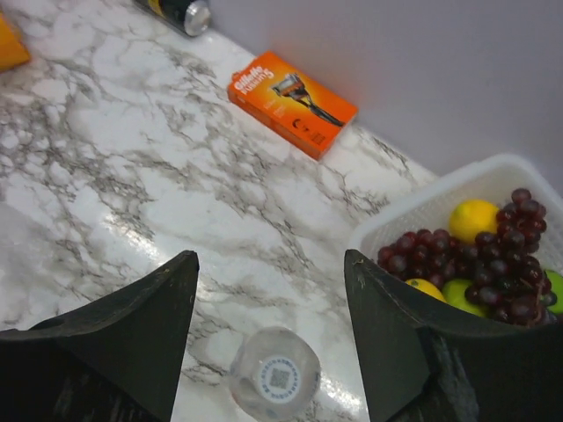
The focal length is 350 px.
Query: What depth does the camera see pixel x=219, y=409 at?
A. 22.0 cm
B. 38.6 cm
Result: B.
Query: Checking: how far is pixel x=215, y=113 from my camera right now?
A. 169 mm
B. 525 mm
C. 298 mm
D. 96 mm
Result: B.
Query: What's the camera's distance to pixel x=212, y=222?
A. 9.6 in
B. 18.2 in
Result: B.
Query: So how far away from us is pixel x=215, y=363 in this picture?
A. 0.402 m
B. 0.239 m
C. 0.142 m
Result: A.
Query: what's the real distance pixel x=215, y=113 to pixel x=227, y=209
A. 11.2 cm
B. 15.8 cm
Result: B.
